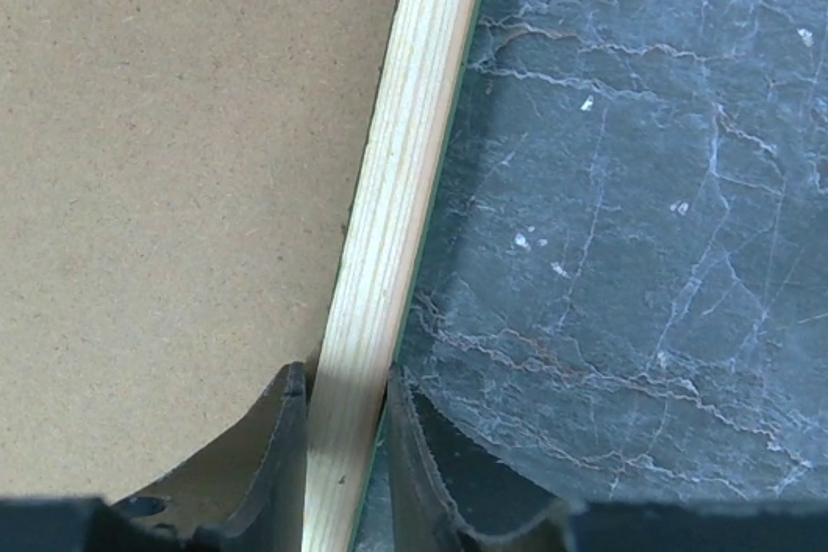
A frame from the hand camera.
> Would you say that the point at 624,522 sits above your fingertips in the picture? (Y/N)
N
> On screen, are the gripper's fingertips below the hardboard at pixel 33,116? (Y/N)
Y
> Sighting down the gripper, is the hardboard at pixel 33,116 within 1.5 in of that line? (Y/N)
N
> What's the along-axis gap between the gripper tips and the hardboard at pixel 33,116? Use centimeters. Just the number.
5.4
